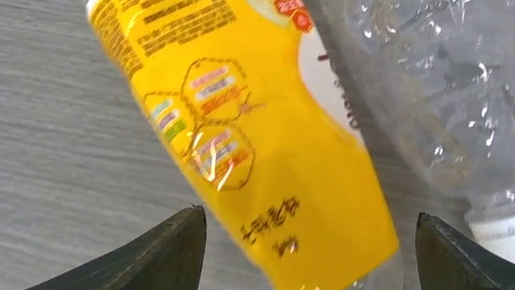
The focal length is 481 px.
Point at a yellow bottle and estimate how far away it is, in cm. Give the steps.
Position in the image: (222, 99)
Opposite edges: (182, 174), (338, 80)
Apparent span = √((338 − 182)² + (174 − 80)²) = 182 px
Real span ≈ 6.4 cm
Depth = focal length × real span / apparent span = 481 × 6.4 / 182 = 16.9 cm
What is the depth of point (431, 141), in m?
0.169
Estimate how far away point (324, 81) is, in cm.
16.9
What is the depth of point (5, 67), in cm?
22.7
